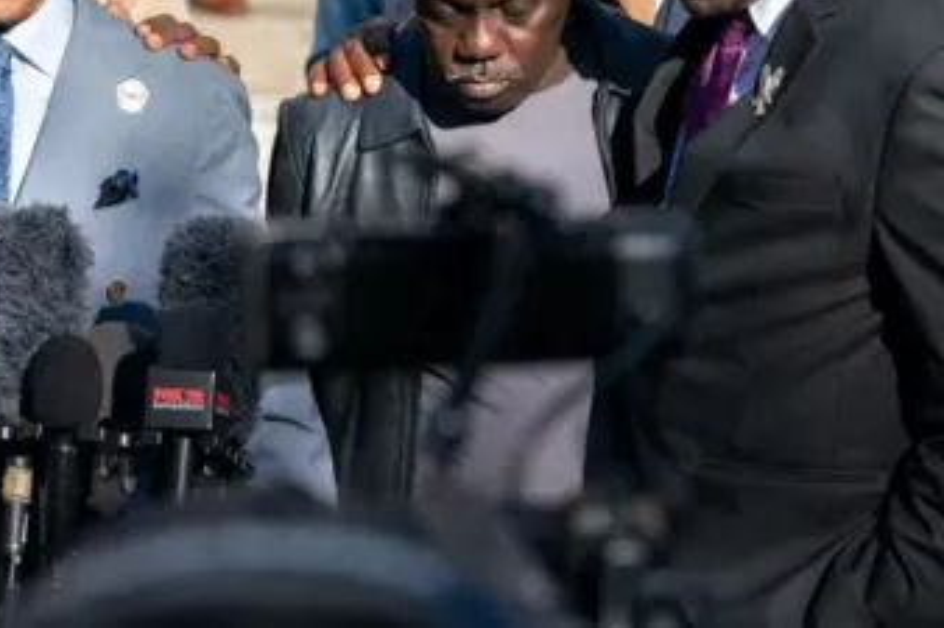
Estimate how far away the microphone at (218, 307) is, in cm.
768.6
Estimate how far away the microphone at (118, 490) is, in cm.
749.3
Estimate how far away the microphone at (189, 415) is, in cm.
741.9
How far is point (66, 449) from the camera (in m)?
7.419
